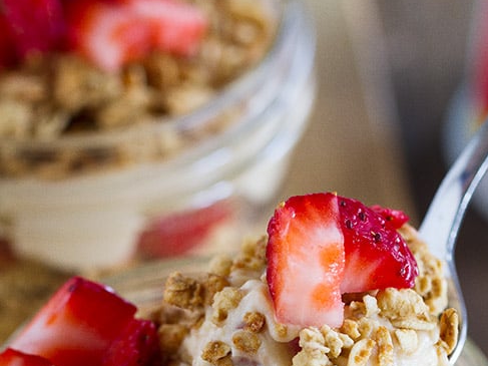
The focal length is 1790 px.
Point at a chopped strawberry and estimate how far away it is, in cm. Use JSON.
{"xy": [333, 256], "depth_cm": 28.6}
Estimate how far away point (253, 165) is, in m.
0.419
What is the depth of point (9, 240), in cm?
39.8
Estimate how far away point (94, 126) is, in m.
0.403
